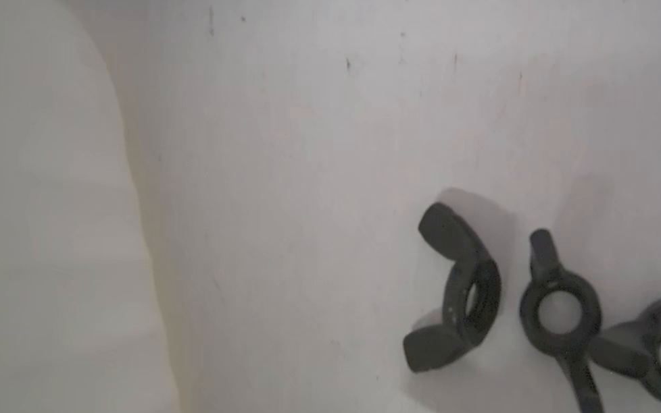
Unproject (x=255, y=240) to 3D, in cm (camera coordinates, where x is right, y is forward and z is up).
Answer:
(-1.6, 10.8, -0.8)

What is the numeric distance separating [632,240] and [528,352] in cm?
2.9

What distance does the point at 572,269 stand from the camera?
0.282 ft

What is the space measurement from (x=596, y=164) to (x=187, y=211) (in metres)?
0.091

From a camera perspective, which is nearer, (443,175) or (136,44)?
(443,175)

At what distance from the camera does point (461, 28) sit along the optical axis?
0.306 feet

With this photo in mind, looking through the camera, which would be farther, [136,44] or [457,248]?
[136,44]

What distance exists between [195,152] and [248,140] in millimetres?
13

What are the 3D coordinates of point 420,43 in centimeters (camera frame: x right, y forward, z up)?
(1.9, 9.6, 3.2)

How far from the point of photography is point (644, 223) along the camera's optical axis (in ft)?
0.269

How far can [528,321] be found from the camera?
0.085 m

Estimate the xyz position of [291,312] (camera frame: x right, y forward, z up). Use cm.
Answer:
(-0.8, 10.6, -2.3)

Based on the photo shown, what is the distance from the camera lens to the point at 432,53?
0.095 meters

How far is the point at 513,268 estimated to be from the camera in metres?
0.090

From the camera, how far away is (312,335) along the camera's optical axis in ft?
0.341

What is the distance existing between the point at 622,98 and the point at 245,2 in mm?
82

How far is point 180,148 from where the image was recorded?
11.3 centimetres

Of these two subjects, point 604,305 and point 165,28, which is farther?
point 165,28

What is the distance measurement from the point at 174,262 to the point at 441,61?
0.246 feet

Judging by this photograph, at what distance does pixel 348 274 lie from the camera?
10.1 cm
